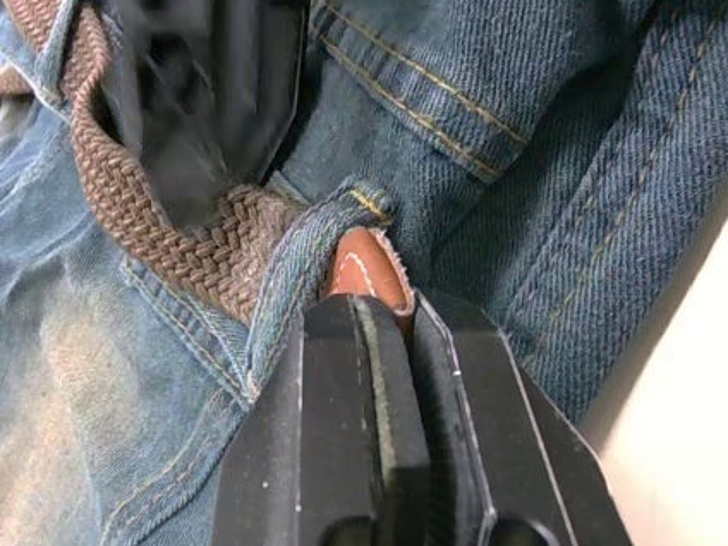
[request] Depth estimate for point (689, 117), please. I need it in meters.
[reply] 0.104 m
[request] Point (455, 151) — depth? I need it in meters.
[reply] 0.114 m
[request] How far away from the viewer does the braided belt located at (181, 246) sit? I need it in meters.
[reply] 0.145 m
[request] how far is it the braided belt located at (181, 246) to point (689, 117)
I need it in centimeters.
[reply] 9.9 cm
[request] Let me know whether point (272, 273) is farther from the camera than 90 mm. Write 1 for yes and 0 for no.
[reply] 1
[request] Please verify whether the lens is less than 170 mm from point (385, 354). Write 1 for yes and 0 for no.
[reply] 1
